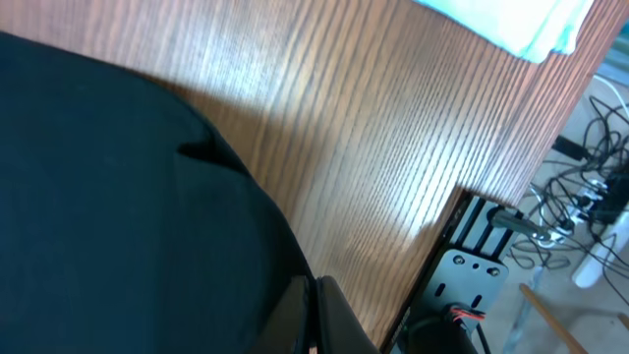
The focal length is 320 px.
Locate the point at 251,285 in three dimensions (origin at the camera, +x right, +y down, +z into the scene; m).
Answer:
(-0.053, 0.096, 0.279)

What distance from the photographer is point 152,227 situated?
0.921ft

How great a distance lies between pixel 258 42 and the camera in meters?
0.268

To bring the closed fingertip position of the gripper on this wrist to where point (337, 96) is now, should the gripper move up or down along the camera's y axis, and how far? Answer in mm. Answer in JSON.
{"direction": "up", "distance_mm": 104}

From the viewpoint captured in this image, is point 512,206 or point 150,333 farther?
point 512,206

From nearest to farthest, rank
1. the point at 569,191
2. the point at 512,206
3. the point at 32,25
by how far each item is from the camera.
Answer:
the point at 32,25 → the point at 512,206 → the point at 569,191

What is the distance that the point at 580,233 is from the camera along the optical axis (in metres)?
1.315

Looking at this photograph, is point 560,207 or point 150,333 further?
point 560,207

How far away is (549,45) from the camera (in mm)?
263

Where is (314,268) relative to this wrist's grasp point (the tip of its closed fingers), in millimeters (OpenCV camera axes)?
(4, 62, 236)

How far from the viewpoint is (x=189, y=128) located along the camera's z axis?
0.899 feet

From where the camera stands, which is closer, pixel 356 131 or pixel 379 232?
pixel 356 131

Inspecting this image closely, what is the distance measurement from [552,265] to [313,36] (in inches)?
61.29

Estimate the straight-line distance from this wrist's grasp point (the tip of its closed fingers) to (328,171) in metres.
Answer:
0.211

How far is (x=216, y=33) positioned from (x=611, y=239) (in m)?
1.685

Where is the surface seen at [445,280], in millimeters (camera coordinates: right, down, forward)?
(137, 107, 324)

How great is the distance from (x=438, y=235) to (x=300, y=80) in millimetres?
204

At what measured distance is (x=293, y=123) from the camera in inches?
11.34

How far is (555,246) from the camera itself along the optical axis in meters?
1.327

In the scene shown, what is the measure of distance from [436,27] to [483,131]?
102mm

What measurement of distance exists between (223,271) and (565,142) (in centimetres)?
144.4

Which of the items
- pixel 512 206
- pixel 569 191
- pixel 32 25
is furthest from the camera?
pixel 569 191

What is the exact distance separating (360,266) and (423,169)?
118mm

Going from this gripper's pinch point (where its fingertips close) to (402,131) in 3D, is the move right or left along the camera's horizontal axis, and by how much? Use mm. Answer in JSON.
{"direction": "right", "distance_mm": 83}

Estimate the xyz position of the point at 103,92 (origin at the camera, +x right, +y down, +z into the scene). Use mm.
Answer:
(-176, -70, 268)

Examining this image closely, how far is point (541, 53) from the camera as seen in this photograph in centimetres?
26.7

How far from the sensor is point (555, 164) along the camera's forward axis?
1.250 metres
